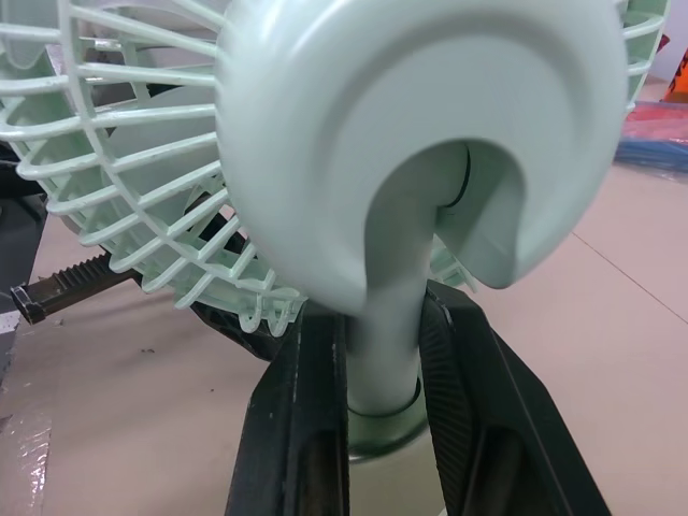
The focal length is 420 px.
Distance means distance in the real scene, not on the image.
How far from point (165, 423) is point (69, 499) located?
45 mm

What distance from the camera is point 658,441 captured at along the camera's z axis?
0.19 meters

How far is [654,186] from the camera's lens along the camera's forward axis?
36.3 centimetres

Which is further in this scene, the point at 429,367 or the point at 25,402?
the point at 25,402

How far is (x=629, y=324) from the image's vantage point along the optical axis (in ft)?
0.80

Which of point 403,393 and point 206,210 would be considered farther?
point 403,393

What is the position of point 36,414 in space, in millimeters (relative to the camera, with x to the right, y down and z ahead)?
(-152, 77, 207)

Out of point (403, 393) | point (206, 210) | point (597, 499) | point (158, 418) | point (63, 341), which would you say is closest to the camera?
point (597, 499)

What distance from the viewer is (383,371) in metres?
0.09

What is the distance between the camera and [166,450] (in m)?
0.19

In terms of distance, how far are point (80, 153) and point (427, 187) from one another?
2.40 inches

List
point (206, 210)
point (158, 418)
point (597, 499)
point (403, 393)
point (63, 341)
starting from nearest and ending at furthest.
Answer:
point (597, 499), point (206, 210), point (403, 393), point (158, 418), point (63, 341)

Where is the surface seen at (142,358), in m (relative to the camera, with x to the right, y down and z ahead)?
(-0.111, 0.055, 0.232)

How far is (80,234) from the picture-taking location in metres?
0.08

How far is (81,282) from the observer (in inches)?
8.65

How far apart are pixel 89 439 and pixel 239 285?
17.2cm

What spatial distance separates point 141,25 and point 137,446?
19.0cm

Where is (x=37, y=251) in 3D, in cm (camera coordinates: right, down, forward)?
(-22.4, -0.6, 30.7)

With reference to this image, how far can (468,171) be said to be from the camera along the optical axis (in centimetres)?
6.2

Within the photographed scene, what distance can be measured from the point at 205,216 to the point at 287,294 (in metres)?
0.02

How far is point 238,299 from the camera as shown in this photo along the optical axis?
3.41 inches

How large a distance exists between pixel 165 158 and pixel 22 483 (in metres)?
0.19
